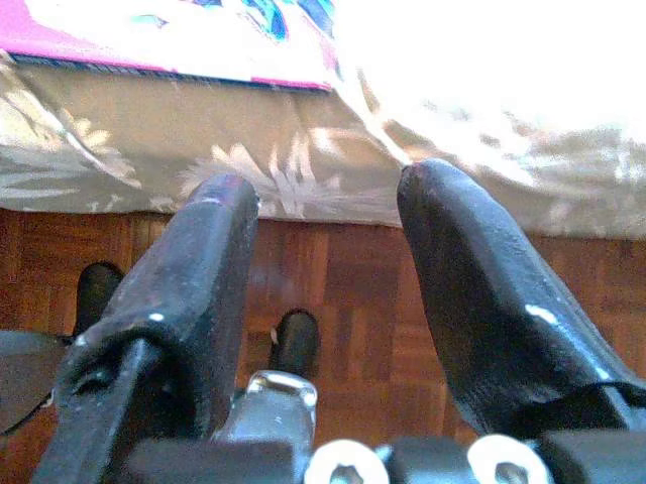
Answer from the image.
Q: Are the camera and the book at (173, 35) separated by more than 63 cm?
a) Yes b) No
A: b) No
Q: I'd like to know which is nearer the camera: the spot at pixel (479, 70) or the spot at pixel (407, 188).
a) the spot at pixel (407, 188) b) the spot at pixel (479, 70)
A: a) the spot at pixel (407, 188)
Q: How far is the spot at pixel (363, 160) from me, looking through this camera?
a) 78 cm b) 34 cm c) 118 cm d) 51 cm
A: b) 34 cm
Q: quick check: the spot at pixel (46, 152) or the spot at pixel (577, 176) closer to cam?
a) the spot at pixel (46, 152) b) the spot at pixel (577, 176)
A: a) the spot at pixel (46, 152)
